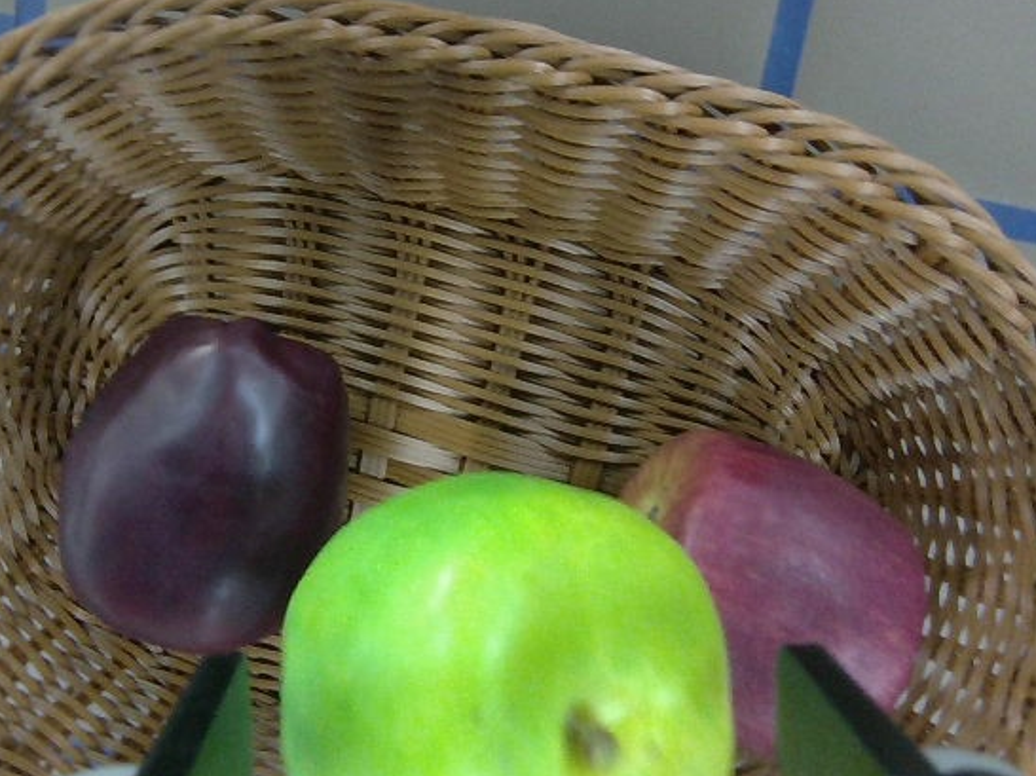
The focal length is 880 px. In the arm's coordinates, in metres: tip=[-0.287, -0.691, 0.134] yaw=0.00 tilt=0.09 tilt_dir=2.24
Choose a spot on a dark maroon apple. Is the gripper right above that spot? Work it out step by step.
Dark maroon apple: at (203, 461)
Where the gripper would land: (501, 519)
Offset right in the picture ≈ -0.075 m
Offset up in the picture ≈ 0.029 m
Picture right, in the arm's axes = (cos(yaw), sin(yaw)) = (cos(0.00), sin(0.00)) = (1.000, 0.000)
Picture up, in the arm's axes = (-sin(yaw), cos(yaw)) = (0.000, 1.000)
Move = offset right * picture right + offset up * picture up = -0.075 * (1.000, 0.000) + 0.029 * (0.000, 1.000) = (-0.075, 0.029) m
Target = tip + move = (-0.287, -0.691) + (-0.075, 0.029) = (-0.362, -0.662) m
Distance to move = sqrt((-0.075)^2 + 0.029^2) = 0.080 m
Lined up (within 0.02 m)? 0.080 >= 0.02, so no
